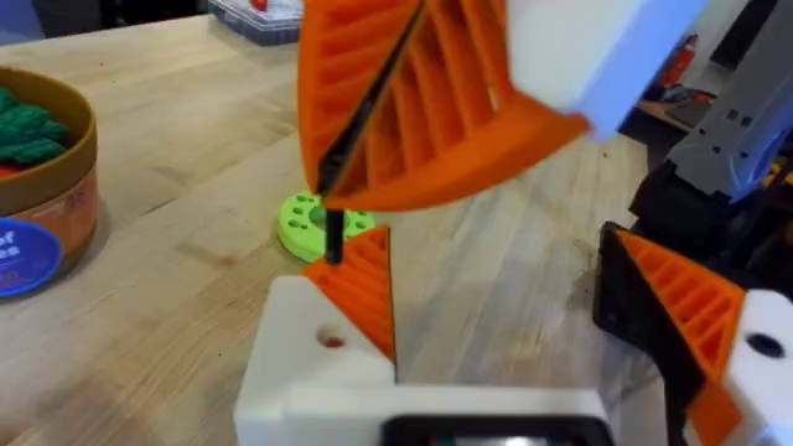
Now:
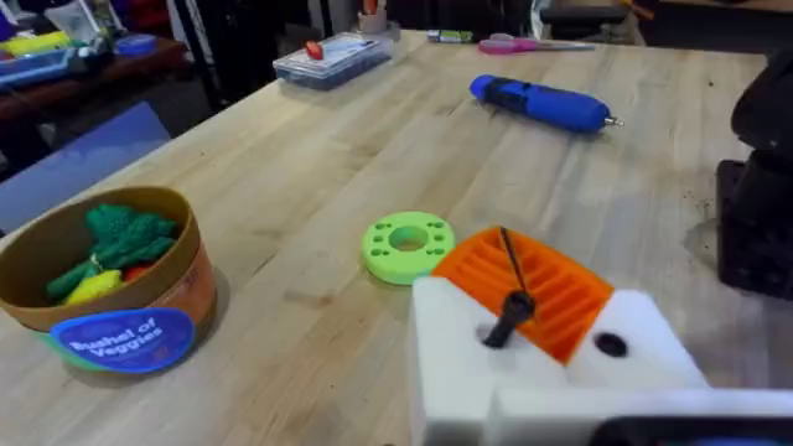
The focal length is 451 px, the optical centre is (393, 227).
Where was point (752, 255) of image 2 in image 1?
[621, 305]
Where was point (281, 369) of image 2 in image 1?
[162, 326]
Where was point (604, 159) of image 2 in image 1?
[515, 191]
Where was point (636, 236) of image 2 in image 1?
[532, 267]
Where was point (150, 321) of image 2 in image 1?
[8, 235]
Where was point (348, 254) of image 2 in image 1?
[261, 219]
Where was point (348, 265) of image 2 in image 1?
[259, 230]
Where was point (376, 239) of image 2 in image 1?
[295, 211]
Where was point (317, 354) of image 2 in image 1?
[208, 317]
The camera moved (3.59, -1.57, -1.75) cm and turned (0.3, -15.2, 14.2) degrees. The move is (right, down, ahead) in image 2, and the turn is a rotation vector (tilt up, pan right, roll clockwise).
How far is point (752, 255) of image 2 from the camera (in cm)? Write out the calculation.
Same point in image 1: (621, 305)
Lens distortion: small
Corrected for the turn = (621, 305) rotated by (-0.3, 15.2, -14.2) degrees = (815, 236)
Parallax in x = 815 - 752 = 63 px
Pixels from centre = 815 - 393 = 422 px
Depth = (focal length × move right - pixels from centre × move ahead) / parallax = (451 × 3.59 - 422 × (-1.75)) / 63 = (1619.09 - (-738.5)) / 63 = 2357.59 / 63 = 37.4 cm
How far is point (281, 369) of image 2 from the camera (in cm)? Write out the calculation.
Same point in image 1: (162, 326)
Lens distortion: small
Corrected for the turn = (162, 326) rotated by (-0.3, 15.2, -14.2) degrees = (324, 355)
Parallax in x = 324 - 281 = 43 px
Pixels from centre = 324 - 393 = -69 px
Depth = (focal length × move right - pixels from centre × move ahead) / parallax = (451 × 3.59 - (-69) × (-1.75)) / 43 = (1619.09 - 120.75) / 43 = 1498.34 / 43 = 34.8 cm
